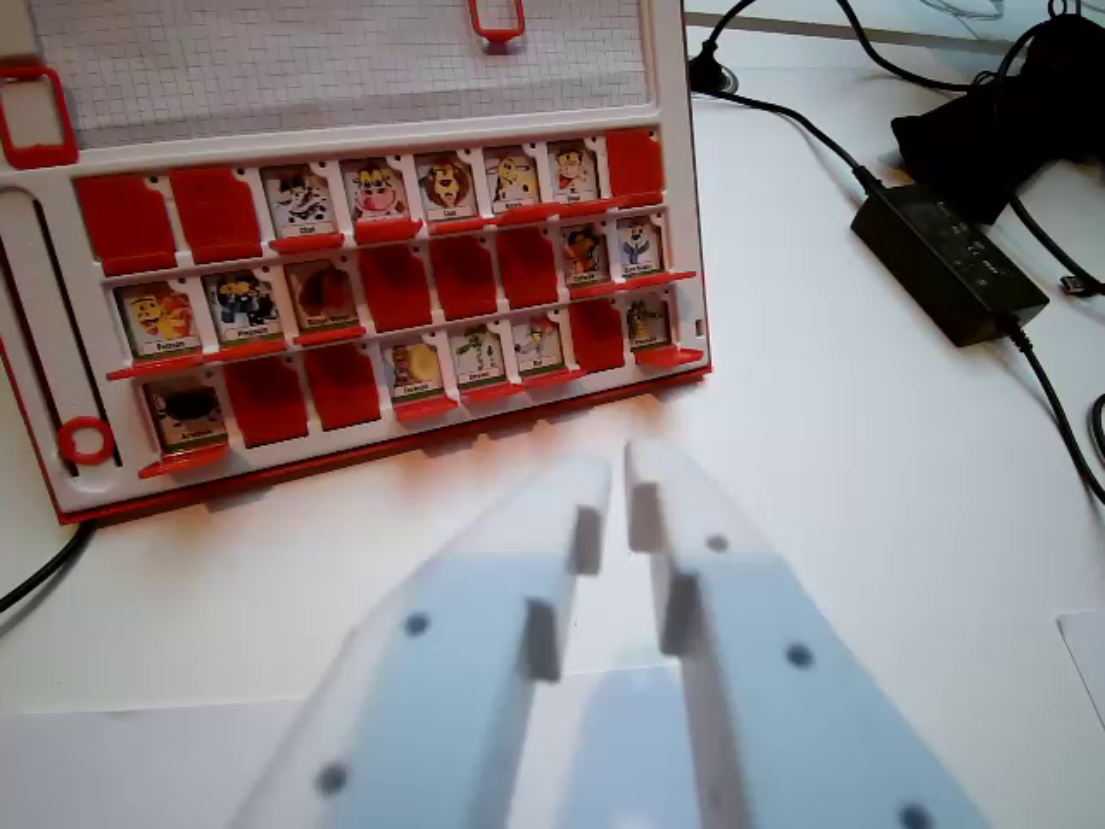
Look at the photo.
The black power brick near [976, 294] — how long is it? -> Somewhere around 129 millimeters.
i wonder if the black power brick near [976, 294] is wider than 35 millimeters
(yes/no) -> Yes.
Which of the black power brick near [976, 294] or the red flap-board game is the shorter distance from the camera? -> The red flap-board game is nearer the lens.
